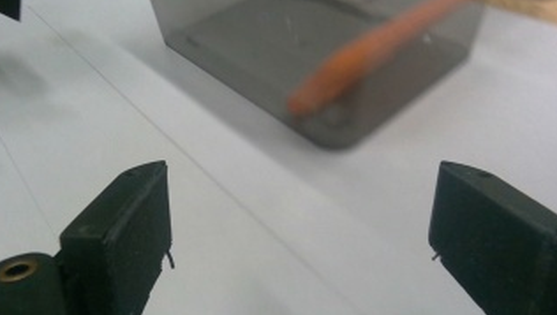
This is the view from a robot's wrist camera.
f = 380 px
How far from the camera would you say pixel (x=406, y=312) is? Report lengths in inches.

6.9 in.

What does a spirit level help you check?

It helps you check whether a surface is level or upright.

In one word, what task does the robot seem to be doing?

Pick-and-place

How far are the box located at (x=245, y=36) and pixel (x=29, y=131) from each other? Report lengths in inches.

7.3 in.

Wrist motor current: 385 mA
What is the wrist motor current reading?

385 mA

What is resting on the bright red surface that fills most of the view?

The surface is white or pale grey, not bright red.

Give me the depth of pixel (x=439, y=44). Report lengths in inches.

9.9 in.

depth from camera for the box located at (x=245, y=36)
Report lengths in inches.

9.5 in.

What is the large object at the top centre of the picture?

A see-through grey container

